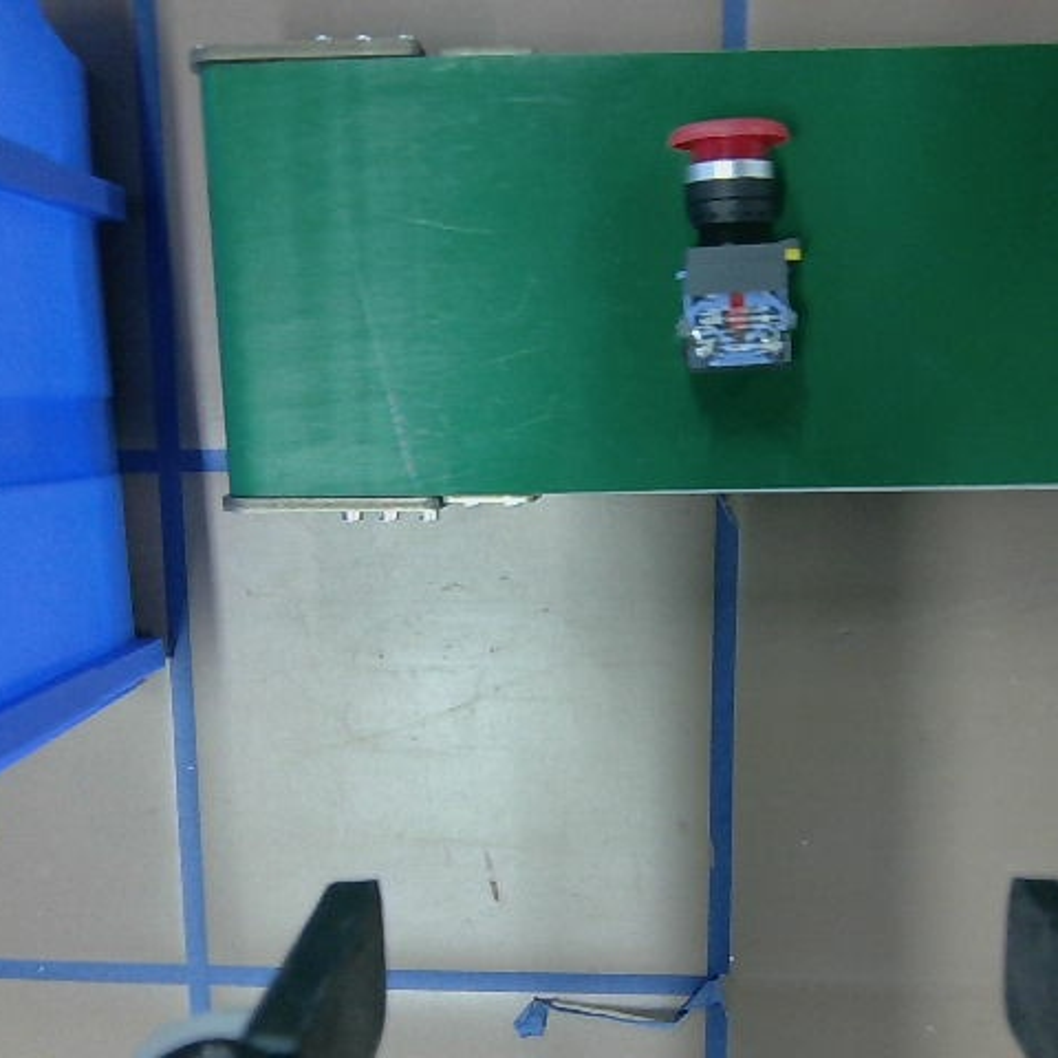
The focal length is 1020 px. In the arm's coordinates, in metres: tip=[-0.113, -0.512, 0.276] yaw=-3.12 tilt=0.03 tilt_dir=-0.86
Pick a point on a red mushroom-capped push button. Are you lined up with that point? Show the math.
Red mushroom-capped push button: at (730, 137)
Spot straight below the gripper: (672, 607)
Gap right in the picture ≈ 0.020 m
Gap up in the picture ≈ 0.172 m
Picture right, in the arm's axes = (cos(yaw), sin(yaw)) = (cos(-3.12), sin(-3.12)) = (-1.000, -0.022)
Picture up, in the arm's axes = (-sin(yaw), cos(yaw)) = (0.022, -1.000)
Move = gap right × picture right + gap up × picture up = 0.020 × (-1.000, -0.022) + 0.172 × (0.022, -1.000) = (-0.016, -0.172) m
New position = tip + move = (-0.113, -0.512) + (-0.016, -0.172) = (-0.129, -0.684) m
Distance to move = √((-0.016)² + (-0.172)²) = 0.173 m
Lined up (within 0.02 m)? 0.173 ≥ 0.02, so no
